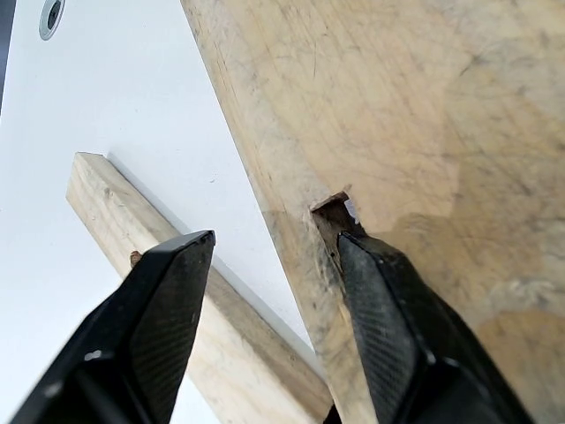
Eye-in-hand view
Query: Can you tell me which is farther away, the point at (x=290, y=88) or the point at (x=559, y=45)?
Result: The point at (x=290, y=88)
Query: Find the depth of the point at (x=493, y=137).
Result: 8.1 cm
Query: How far does the point at (x=402, y=261) lie from the point of view of this shot?
Result: 6.9 cm
Query: Can you tell how far the point at (x=237, y=411) is from the camera?
Result: 12.4 cm
Query: Give me the depth of the point at (x=422, y=135).
Result: 9.1 cm
Query: Need depth of the point at (x=348, y=218) from the camera.
Result: 10.3 cm
